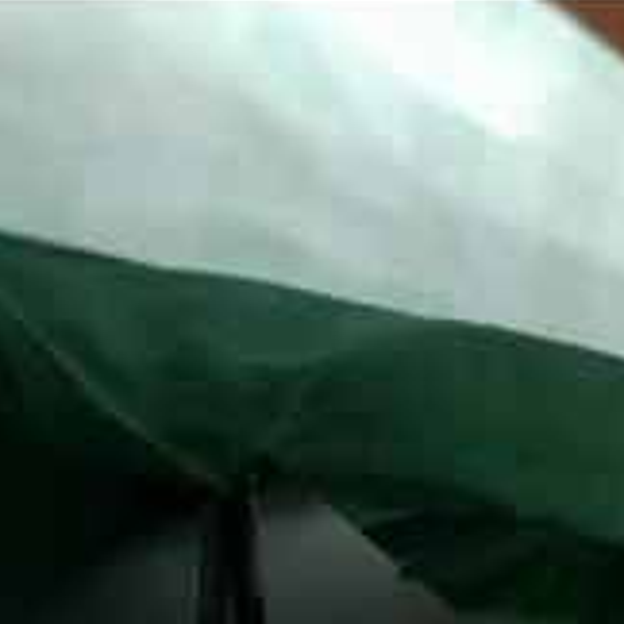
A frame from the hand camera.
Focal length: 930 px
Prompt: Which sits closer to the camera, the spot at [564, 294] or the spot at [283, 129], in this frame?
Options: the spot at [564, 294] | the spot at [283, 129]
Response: the spot at [283, 129]

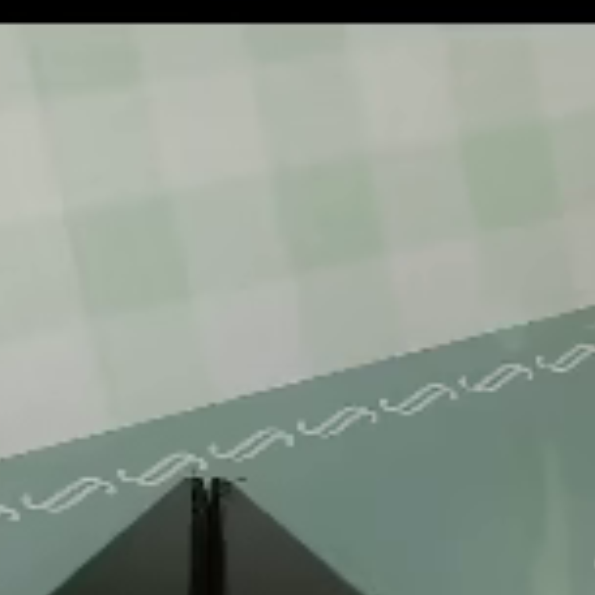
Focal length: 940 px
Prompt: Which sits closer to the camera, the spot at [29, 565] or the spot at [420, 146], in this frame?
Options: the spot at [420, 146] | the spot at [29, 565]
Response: the spot at [29, 565]

